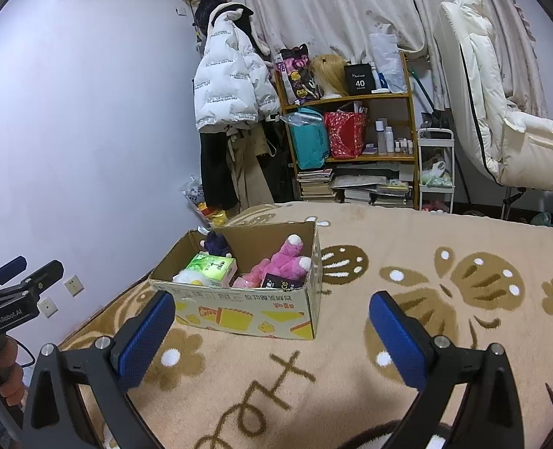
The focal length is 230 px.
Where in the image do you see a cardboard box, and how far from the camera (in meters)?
[251,309], 0.277 meters

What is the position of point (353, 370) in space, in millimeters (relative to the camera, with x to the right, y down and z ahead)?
(96, 180, 234)

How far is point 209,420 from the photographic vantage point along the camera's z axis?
19.7 cm

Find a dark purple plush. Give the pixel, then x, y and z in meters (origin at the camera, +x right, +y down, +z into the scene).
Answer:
(217, 245), at (-0.099, 0.035, 0.382)

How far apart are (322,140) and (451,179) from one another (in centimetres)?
70.0

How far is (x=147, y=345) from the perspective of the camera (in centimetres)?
7.2

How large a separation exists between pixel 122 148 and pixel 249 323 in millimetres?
1161

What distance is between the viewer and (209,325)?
0.330 m

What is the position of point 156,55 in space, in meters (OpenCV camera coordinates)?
(-0.729, -1.041, 1.005)

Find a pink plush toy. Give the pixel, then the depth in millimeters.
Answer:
(285, 264), 323 millimeters

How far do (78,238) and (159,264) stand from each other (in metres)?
0.919

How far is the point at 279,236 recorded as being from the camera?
0.381 meters

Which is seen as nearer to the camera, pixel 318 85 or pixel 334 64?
pixel 334 64

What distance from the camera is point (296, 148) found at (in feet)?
3.916

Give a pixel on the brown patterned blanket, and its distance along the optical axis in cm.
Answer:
(433, 311), 26.7 cm

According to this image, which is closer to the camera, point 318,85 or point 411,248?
point 411,248

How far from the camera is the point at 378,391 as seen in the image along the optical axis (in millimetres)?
199

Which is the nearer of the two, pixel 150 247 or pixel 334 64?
pixel 334 64

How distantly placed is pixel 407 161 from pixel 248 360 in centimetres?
116.8

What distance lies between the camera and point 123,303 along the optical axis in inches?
17.08

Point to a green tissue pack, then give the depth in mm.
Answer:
(213, 268), 344 mm

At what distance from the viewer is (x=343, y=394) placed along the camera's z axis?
0.682 ft
